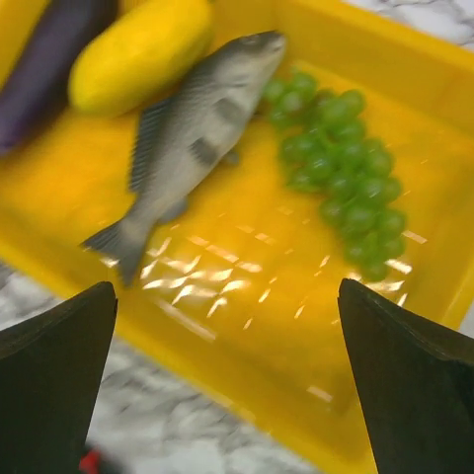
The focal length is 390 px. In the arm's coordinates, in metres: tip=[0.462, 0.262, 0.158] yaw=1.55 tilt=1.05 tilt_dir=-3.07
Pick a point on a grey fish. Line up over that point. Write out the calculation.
Grey fish: pixel (194, 128)
Where the gripper would land: (263, 297)
Gap right in the picture ≈ -0.040 m
Gap up in the picture ≈ 0.113 m
Picture right, in the arm's axes = (cos(yaw), sin(yaw)) = (cos(1.55), sin(1.55)) = (0.021, 1.000)
Picture up, in the arm's axes = (-sin(yaw), cos(yaw)) = (-1.000, 0.021)
Move = gap right * picture right + gap up * picture up = -0.040 * (0.021, 1.000) + 0.113 * (-1.000, 0.021) = (-0.114, -0.038) m
New position = tip + move = (0.462, 0.262) + (-0.114, -0.038) = (0.348, 0.224) m
Distance to move = sqrt((-0.114)^2 + (-0.038)^2) = 0.120 m
Lined up before moving (within 0.02 m)? 0.120 >= 0.02, so no
